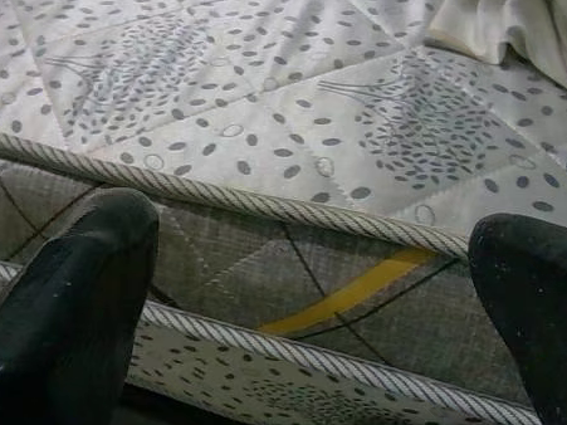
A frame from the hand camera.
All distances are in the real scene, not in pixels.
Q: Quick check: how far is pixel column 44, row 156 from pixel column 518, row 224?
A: 21.7cm
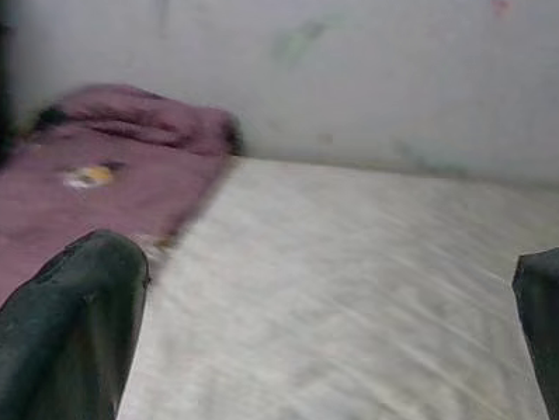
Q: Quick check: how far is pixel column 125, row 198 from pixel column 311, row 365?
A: 51.9cm
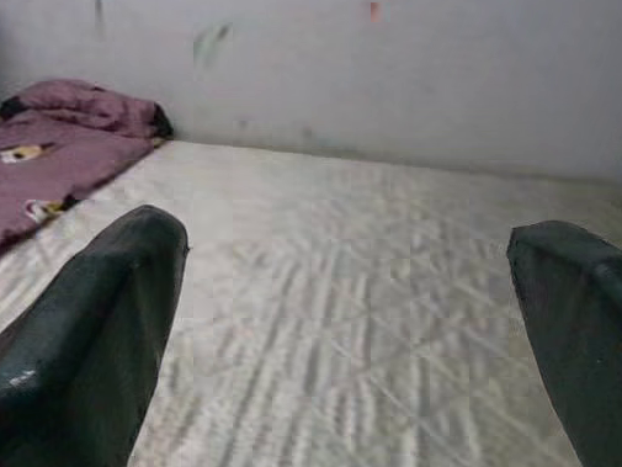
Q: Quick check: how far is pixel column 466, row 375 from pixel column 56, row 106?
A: 125.8cm
